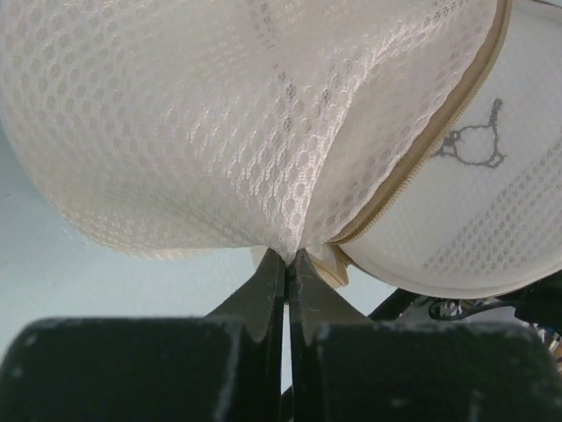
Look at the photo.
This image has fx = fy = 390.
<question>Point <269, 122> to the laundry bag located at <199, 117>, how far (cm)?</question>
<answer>~2.1 centimeters</answer>
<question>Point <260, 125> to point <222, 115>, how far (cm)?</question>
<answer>~1.2 centimeters</answer>
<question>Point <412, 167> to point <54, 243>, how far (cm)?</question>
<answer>~15.3 centimeters</answer>
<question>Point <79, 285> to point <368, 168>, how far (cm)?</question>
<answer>~14.8 centimeters</answer>
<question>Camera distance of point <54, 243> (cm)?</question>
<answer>17.0 centimeters.</answer>
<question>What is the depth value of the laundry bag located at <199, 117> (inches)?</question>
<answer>4.5 inches or so.</answer>
